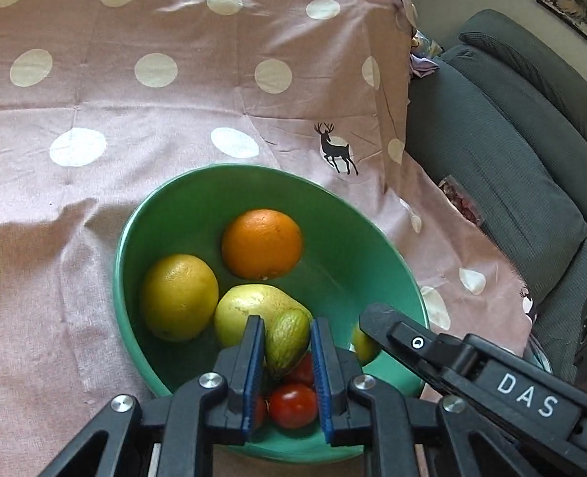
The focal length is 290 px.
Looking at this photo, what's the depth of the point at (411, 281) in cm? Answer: 21.1 centimetres
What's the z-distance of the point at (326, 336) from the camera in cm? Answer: 10.2 centimetres
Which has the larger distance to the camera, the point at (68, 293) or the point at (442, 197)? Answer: the point at (442, 197)
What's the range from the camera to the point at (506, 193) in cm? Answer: 52.5 centimetres
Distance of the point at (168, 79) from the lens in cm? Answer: 36.2 centimetres
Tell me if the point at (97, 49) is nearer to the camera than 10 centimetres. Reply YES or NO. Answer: NO
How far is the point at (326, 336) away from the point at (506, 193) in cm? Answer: 64.4 centimetres
